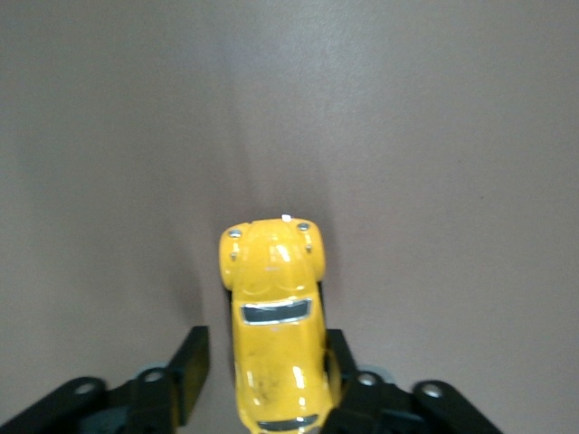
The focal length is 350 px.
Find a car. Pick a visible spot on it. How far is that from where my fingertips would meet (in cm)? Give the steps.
Where the fingertips would meet: at (268, 345), depth ≈ 16.4 cm
Car: at (274, 307), depth ≈ 13.3 cm
Ahead = object depth − fingertip depth = 13.3 − 16.4 = -3.1 cm
Right of the fingertips ≈ 0.4 cm
Down from the fingertips ≈ -2.6 cm
Distance = √(ahead² + right² + down²) = √((-3.1)² + 0.4² + (-2.6)²) = 4.1 cm
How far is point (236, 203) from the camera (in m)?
0.165
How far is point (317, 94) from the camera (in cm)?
16.5
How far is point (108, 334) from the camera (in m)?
0.163
